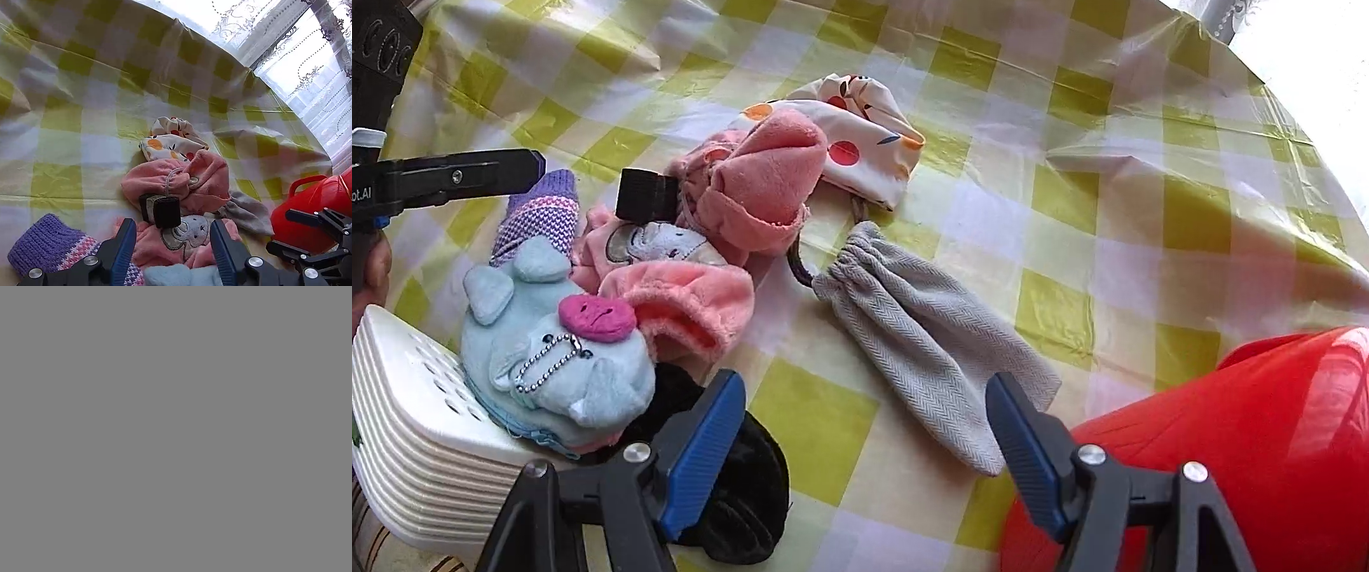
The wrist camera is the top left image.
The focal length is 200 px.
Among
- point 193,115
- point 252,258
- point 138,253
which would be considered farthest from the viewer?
point 193,115

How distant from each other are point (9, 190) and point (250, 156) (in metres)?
0.463

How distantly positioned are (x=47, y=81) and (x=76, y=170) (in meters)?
0.147

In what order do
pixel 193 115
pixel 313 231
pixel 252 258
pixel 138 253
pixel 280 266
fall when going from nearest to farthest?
pixel 252 258, pixel 138 253, pixel 313 231, pixel 280 266, pixel 193 115

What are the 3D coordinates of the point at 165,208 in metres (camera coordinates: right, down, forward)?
(-0.010, 0.060, 0.171)

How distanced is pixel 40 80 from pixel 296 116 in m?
0.614

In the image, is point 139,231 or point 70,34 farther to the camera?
point 70,34

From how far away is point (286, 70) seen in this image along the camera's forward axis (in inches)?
24.15

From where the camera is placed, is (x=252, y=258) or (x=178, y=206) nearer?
(x=252, y=258)

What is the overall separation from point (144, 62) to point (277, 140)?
1.173 ft

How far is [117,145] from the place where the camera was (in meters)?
0.260

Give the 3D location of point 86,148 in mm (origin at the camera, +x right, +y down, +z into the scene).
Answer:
(-110, 5, 227)

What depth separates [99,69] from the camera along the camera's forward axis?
0.304 m

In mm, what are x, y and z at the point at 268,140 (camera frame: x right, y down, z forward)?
(226, -13, 446)

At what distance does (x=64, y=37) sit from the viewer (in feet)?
0.834

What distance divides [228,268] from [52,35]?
0.364 meters

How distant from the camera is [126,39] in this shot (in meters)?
0.323

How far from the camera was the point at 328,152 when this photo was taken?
103.8 centimetres

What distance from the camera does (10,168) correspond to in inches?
5.85

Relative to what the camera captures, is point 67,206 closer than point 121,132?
Yes

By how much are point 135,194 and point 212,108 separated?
12.99 inches

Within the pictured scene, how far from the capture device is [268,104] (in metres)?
0.532

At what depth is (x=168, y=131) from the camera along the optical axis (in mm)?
286
